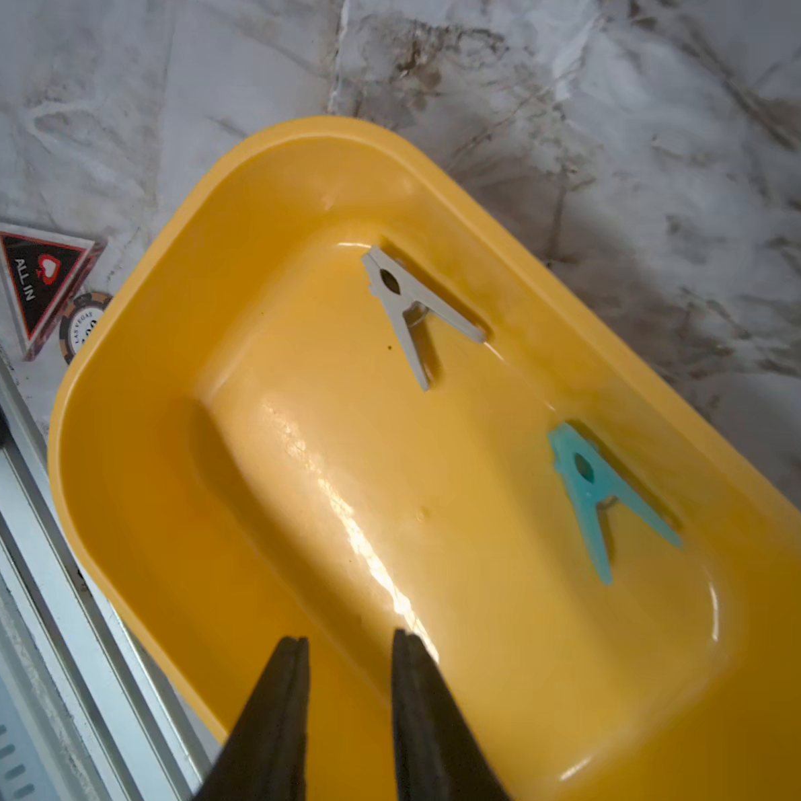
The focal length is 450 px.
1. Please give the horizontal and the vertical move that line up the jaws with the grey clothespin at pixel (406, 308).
right by 2.1 centimetres and up by 3.7 centimetres
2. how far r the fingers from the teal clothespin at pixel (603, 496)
about 12.2 centimetres
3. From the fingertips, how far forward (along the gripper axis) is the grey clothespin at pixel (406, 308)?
about 11.7 centimetres
